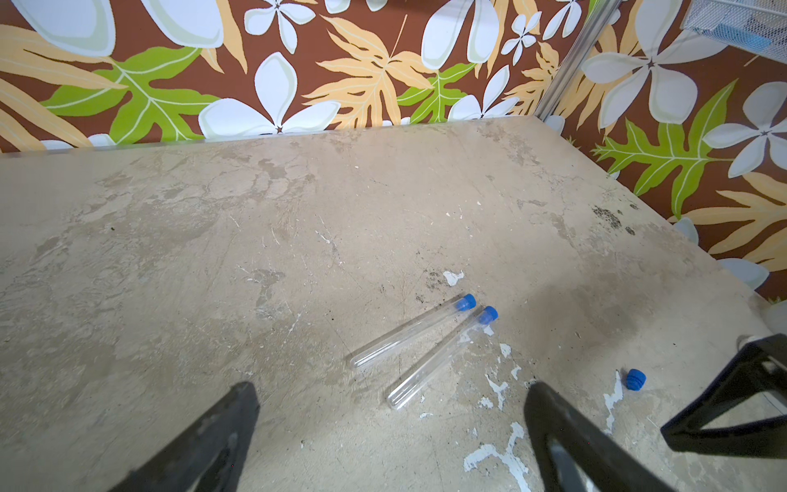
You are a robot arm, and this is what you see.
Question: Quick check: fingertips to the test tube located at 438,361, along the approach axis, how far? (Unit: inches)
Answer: 5.6 in

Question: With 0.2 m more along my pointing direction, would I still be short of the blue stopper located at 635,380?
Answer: no

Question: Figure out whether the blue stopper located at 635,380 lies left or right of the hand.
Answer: right

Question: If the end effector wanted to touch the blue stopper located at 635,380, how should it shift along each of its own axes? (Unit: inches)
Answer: 11.0 in to the right, 7.3 in down and 6.0 in forward

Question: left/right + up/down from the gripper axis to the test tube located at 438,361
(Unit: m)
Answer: 0.049 m to the right and 0.145 m down

